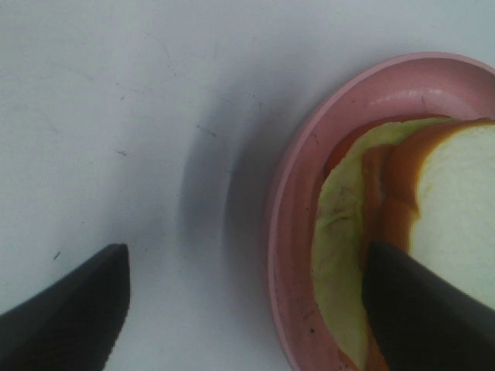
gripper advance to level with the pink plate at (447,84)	12.7cm
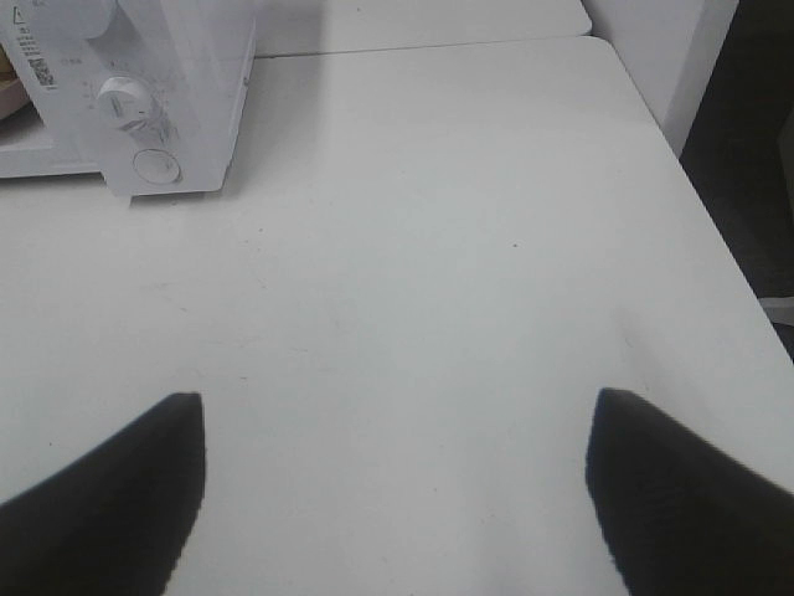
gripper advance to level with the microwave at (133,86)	36.3cm
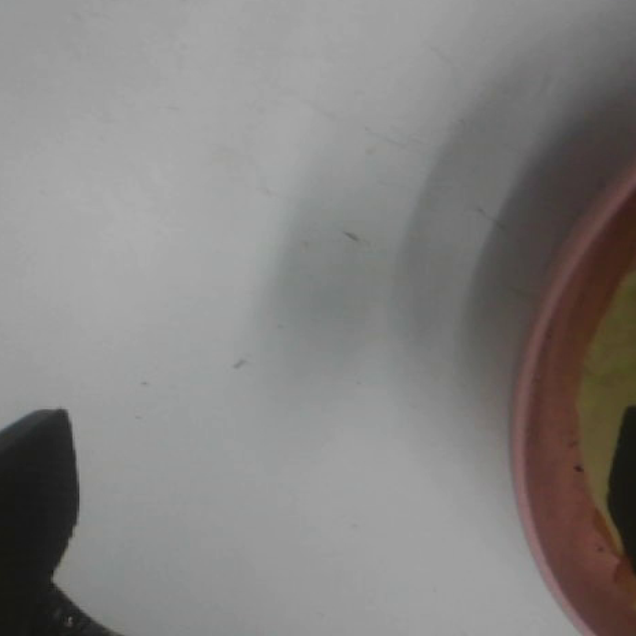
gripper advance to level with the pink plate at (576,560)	6.5cm
